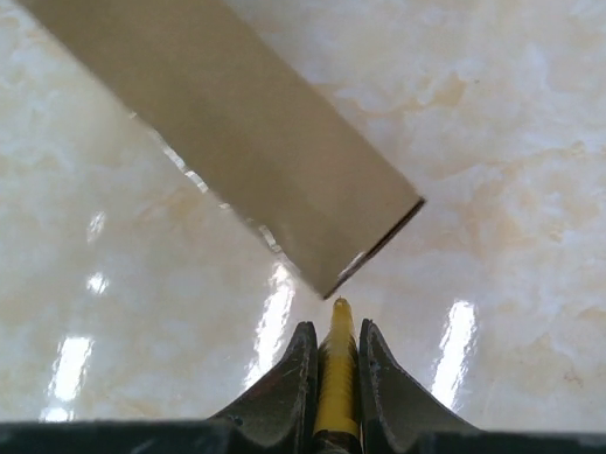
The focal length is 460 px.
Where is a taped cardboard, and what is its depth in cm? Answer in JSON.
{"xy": [264, 139], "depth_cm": 15.6}
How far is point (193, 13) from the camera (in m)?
0.156
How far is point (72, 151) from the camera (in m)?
0.247
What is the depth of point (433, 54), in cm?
25.6
